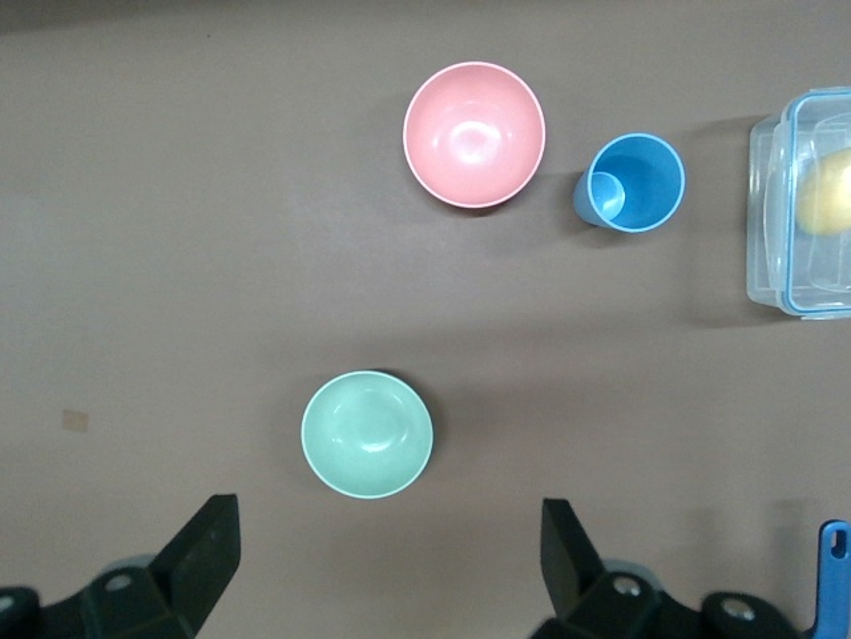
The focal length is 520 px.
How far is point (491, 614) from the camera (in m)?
0.60
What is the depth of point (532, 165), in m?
0.50
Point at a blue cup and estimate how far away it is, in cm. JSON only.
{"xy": [630, 189], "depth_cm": 52.4}
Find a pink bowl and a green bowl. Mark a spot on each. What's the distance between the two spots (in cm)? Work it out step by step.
Pink bowl: pixel (474, 120), depth: about 52.6 cm
Green bowl: pixel (367, 435), depth: about 57.6 cm
Gap in the image plane: about 35.3 cm
Depth gap = 57.6 - 52.6 = 5.0 cm
Distance = sqrt(gap in the image plane^2 + depth gap^2) = sqrt(35.3^2 + 5.0^2) = 35.7 cm
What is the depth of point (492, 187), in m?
0.53
